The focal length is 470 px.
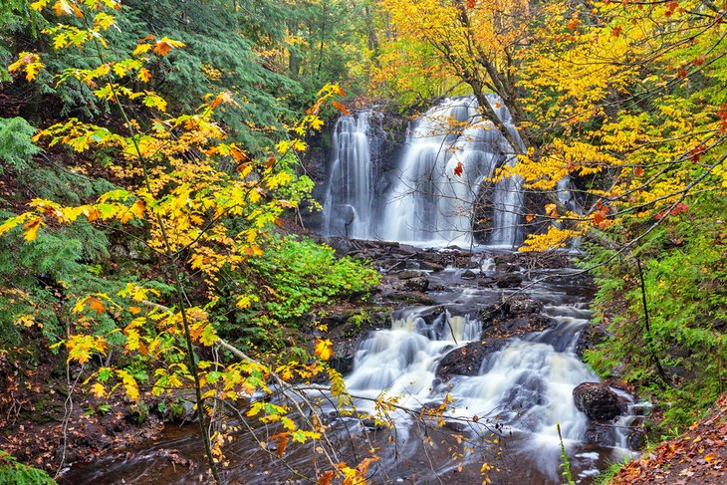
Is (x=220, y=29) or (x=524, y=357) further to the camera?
(x=220, y=29)

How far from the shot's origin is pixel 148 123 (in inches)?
416

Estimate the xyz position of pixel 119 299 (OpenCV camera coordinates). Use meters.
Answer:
(-2.96, 0.69, 5.67)

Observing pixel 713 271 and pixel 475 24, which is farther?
pixel 475 24

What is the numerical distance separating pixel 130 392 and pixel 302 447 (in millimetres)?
4561

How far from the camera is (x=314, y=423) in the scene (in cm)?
303

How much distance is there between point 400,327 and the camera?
10219mm

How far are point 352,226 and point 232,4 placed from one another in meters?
9.99

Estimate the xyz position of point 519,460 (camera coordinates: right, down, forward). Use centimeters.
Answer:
(205, 287, 617)

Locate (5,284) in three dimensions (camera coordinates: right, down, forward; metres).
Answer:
(-3.67, 0.43, 4.81)

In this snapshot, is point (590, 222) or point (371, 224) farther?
point (371, 224)

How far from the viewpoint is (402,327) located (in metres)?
10.2

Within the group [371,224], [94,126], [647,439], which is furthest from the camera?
[371,224]

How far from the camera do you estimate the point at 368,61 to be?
27.8 meters

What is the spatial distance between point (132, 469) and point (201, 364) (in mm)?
3684

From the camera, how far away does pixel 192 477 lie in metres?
5.73

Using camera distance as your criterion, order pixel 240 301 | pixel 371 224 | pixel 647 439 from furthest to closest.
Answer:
pixel 371 224
pixel 647 439
pixel 240 301

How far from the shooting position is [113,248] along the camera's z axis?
8.53 meters

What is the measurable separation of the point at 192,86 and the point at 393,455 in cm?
801

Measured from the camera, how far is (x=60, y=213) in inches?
82.4

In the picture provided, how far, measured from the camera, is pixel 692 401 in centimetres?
520

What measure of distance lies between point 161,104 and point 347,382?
7.10 m

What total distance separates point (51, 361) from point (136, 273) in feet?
6.97
